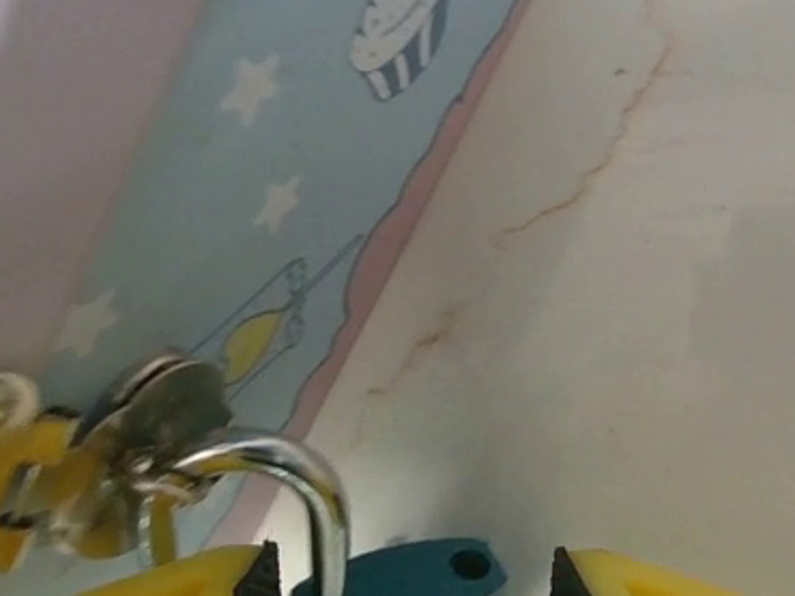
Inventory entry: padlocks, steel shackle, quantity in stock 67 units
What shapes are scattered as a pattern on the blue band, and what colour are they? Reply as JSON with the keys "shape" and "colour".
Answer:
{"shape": "star", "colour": "white"}
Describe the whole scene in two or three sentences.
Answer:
A pale surface with thin brownish cracks fills the right side, and a light blue band with cartoon drawings and a wavy pink edge runs diagonally on the left. In front of it, at the lower left, are a curved shiny metal bar and a cluster of metal and yellow pieces. Two yellow gripper tips show along the bottom, with a teal object that has a dark hole between them.
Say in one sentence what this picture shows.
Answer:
A close view shows a shiny metal hook-shaped bar and some metal pieces in front of a pale, cracked surface with a decorated blue band, with yellow gripper tips at the bottom edge.
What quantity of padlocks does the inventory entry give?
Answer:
The entry gives 67 units in stock.
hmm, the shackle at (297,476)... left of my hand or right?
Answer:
Left.
